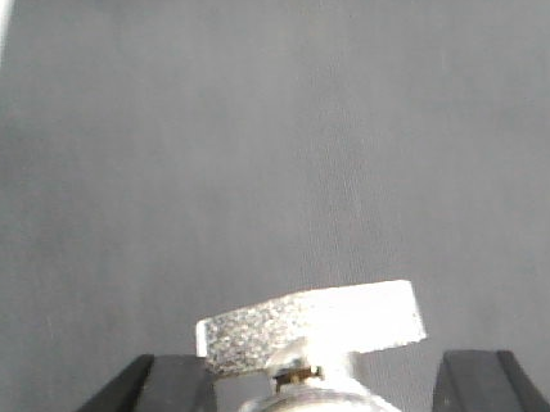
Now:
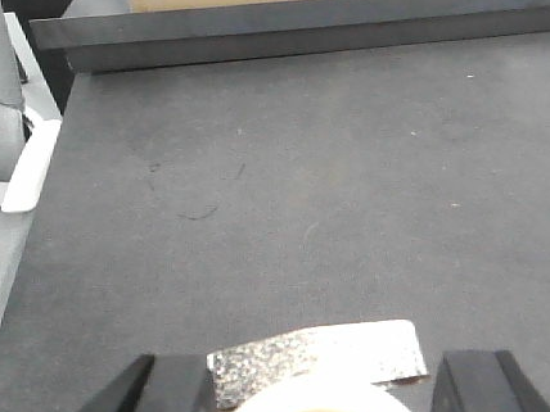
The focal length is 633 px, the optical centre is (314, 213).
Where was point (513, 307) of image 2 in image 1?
[503, 167]
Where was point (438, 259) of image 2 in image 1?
[427, 119]
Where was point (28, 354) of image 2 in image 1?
[5, 231]
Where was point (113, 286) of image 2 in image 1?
[86, 157]
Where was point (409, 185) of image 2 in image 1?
[396, 36]
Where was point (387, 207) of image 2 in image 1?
[373, 62]
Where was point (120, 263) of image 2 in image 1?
[90, 132]
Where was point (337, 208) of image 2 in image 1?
[319, 65]
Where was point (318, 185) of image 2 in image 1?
[298, 39]
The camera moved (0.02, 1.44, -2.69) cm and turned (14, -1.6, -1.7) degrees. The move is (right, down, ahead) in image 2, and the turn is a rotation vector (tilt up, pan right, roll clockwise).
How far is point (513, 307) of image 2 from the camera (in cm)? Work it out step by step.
Same point in image 1: (503, 167)
Lens distortion: small
Corrected for the turn = (503, 167) rotated by (-14, 1.6, 1.7) degrees = (524, 329)
Disparity in y = 329 − 307 = 22 px
Pixels from centre = 329 − 213 = 116 px
Depth = (focal length × move down − pixels from centre × move ahead) / disparity = (633 × 1.44 − 116 × (-2.69)) / 22 = (911.52 − (-312.04)) / 22 = 1223.56 / 22 = 55.6 cm
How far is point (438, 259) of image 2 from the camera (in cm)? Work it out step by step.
Same point in image 1: (427, 119)
Lens distortion: small
Corrected for the turn = (427, 119) rotated by (-14, 1.6, 1.7) degrees = (445, 278)
Disparity in y = 278 − 259 = 19 px
Pixels from centre = 278 − 213 = 65 px
Depth = (focal length × move down − pixels from centre × move ahead) / disparity = (633 × 1.44 − 65 × (-2.69)) / 19 = (911.52 − (-174.85)) / 19 = 1086.37 / 19 = 57.2 cm
